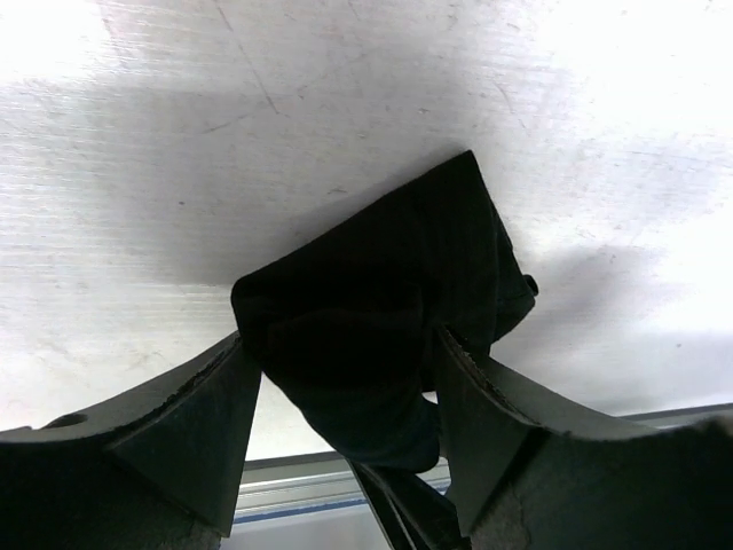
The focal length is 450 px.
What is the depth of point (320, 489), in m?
0.328
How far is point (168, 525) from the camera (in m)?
0.078
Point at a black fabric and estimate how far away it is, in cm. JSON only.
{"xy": [339, 317], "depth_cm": 13.6}
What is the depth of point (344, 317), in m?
0.136
